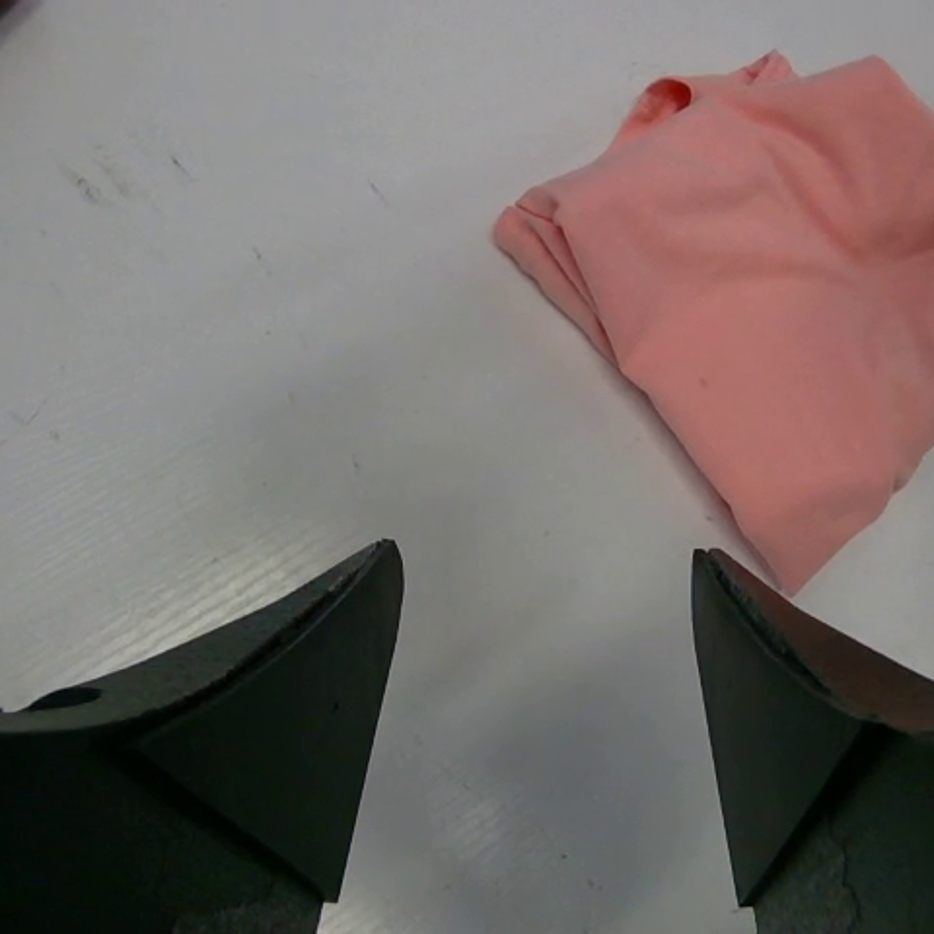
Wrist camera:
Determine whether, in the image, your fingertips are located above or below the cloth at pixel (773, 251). below
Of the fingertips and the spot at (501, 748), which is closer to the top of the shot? the fingertips
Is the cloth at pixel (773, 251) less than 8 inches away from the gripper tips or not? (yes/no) no
